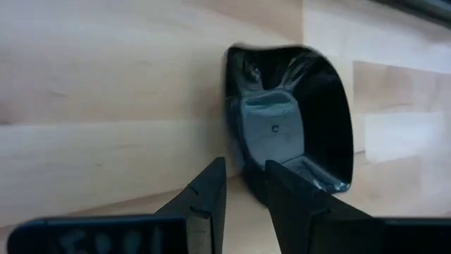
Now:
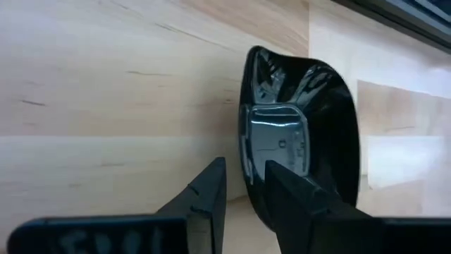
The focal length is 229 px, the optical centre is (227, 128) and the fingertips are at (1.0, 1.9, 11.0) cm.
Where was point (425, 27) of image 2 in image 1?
[422, 4]
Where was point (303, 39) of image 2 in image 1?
[297, 25]
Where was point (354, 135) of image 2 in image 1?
[346, 117]
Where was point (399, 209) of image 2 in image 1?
[399, 184]
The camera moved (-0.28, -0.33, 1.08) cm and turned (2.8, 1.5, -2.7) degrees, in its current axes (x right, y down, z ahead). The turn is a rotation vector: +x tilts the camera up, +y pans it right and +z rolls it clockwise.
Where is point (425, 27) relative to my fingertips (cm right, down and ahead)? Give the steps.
Match in image 1: (422, 4)
Lens distortion: small, but the point shifts too little to triangulate reliably
Depth: about 21.8 cm
Right of the camera: about 19.1 cm
Down from the camera: about -9.8 cm
From the fingertips = (right, down, depth) - fingertips = (19.1, -9.8, 21.8) - (1.0, 1.9, 11.0) = (18.1, -11.7, 10.8) cm
If I closed now, would that point be between the fingertips? no
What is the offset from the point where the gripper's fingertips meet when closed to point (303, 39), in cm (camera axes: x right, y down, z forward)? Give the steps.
Match in image 1: (297, 25)
Lens distortion: small
With the camera's turn undone = (297, 25) rotated by (-2.8, -1.5, 2.7) degrees = (294, 42)
Shift in x = 294 - 303 = -9 px, too small to triangulate
Depth: about 14.7 cm
Right of the camera = (x - centre x) * depth / focal length = (303 - 227) * 14.7 / 229 = 4.9 cm
Down from the camera = (y - centre y) * depth / focal length = (39 - 128) * 14.7 / 229 = -5.7 cm
From the fingertips = (right, down, depth) - fingertips = (4.9, -5.7, 14.7) - (1.0, 1.9, 11.0) = (3.9, -7.6, 3.7) cm
If I closed now, would that point be between the fingertips? no
